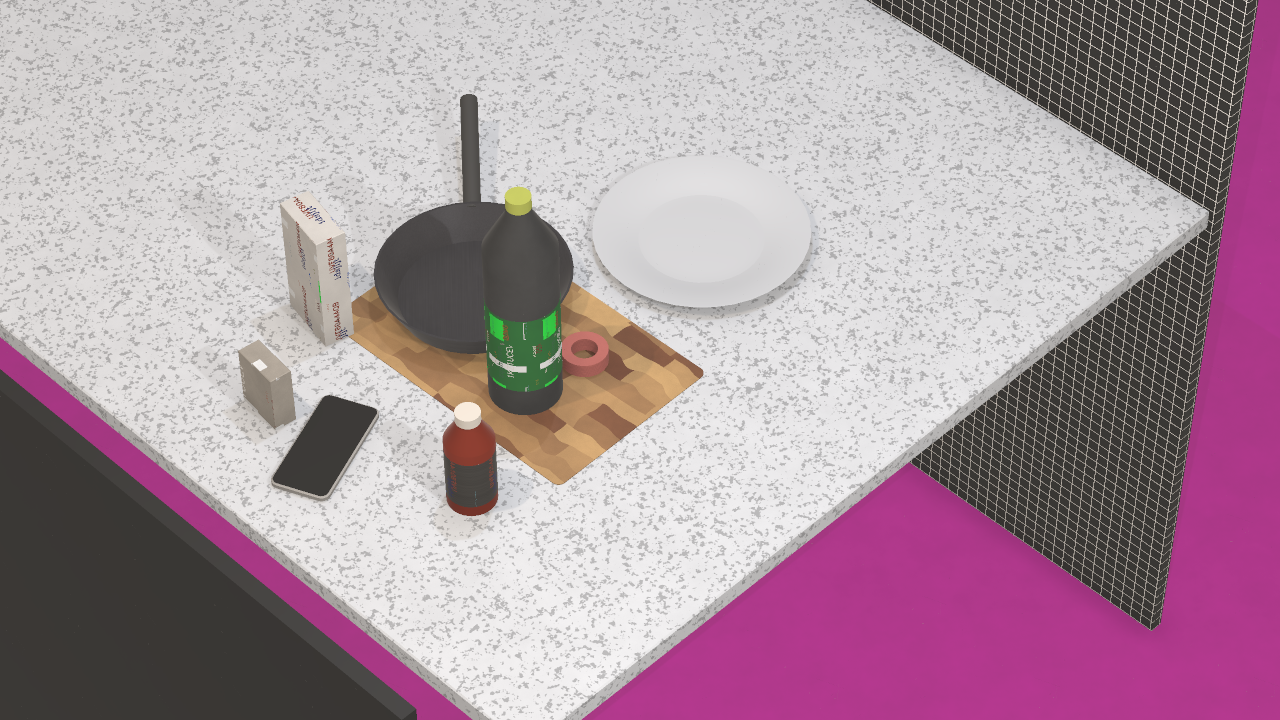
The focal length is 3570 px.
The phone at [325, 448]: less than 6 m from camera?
yep
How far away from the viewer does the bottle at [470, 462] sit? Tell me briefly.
It's about 4.00 m away.
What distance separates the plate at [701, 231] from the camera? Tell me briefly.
Depth: 4.38 m.
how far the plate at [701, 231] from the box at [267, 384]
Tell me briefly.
Best guess: 0.60 m.
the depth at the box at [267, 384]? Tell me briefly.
The box at [267, 384] sits about 4.11 m away.
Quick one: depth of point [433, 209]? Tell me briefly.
Its depth is about 4.35 m.
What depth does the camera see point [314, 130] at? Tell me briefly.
4.52 m, roughly.
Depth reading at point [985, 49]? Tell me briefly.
Maybe 4.56 m.
